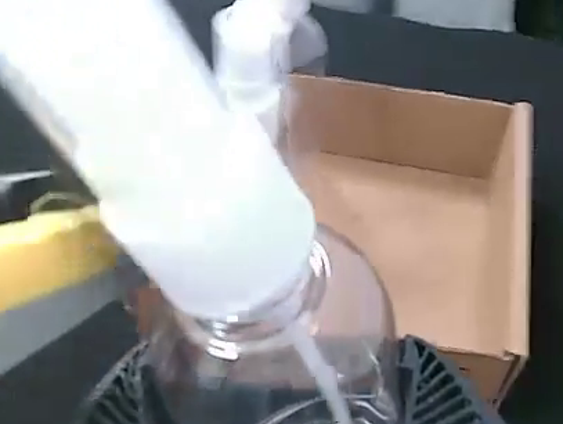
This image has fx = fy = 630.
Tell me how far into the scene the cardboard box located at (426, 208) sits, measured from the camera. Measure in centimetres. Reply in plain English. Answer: Looking through the camera, the cardboard box located at (426, 208) is about 32.1cm away.
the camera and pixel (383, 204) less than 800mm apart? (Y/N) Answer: Y
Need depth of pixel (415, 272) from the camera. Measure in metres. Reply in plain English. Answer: The z-distance from the camera to pixel (415, 272) is 0.294m.
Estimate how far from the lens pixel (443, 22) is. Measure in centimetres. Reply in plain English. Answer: The camera sees pixel (443, 22) at a depth of 53.6cm.
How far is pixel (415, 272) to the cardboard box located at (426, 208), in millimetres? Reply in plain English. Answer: Pixel (415, 272) and the cardboard box located at (426, 208) are 42mm apart.
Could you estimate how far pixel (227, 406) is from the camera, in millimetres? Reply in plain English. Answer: From the lens, pixel (227, 406) is about 104mm away.
